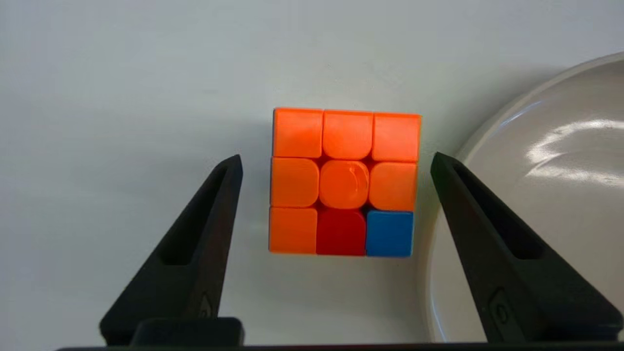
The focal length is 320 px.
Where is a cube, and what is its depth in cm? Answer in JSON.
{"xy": [343, 183], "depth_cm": 12.1}
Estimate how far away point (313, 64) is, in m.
0.17
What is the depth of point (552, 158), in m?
0.17
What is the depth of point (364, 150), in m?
0.12
